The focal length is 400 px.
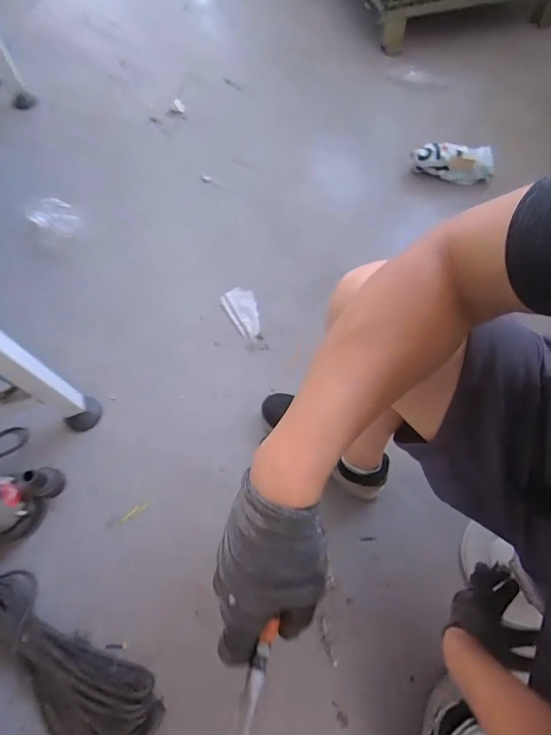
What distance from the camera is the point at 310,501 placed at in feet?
0.930

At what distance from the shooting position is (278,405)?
820 mm

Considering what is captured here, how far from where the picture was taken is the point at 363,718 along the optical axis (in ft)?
2.132

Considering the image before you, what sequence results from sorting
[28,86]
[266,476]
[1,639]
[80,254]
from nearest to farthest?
[266,476], [1,639], [80,254], [28,86]

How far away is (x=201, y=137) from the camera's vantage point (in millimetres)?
1232

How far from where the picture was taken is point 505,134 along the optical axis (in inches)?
55.77

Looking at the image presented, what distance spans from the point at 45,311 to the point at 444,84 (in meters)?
1.541

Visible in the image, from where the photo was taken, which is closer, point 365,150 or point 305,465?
point 305,465

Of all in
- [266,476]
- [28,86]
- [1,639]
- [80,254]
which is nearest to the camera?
[266,476]

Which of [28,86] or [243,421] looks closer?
[243,421]

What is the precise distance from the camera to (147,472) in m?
0.840

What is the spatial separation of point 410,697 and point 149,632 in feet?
1.503

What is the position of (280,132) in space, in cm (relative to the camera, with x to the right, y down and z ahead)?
(2.3, -103.3, 174.0)

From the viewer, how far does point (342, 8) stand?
53.27 inches

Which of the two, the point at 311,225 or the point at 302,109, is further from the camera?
the point at 302,109

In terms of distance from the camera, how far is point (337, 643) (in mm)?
689

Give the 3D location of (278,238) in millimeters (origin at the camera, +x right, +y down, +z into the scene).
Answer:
(9, -368, 1130)

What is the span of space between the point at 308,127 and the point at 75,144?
970mm

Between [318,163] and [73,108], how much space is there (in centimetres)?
74.6

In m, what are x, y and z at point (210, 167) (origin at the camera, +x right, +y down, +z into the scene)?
(-0.186, -0.577, 1.142)

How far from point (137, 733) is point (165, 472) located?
0.419 m

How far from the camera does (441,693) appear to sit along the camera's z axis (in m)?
0.665

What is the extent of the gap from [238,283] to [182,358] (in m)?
0.340
